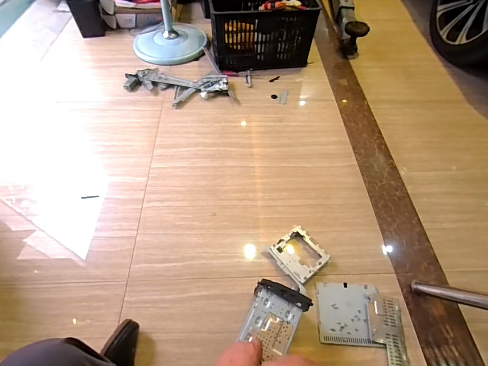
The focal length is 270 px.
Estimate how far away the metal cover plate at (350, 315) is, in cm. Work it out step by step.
Endpoints: (315, 293), (378, 293)
Real size ≈ 17.4 cm
Size in pixels = 378 − 315 = 63 px
Depth = focal length × real size ÷ size in pixels = 270 × 17.4 ÷ 63 = 74.6 cm
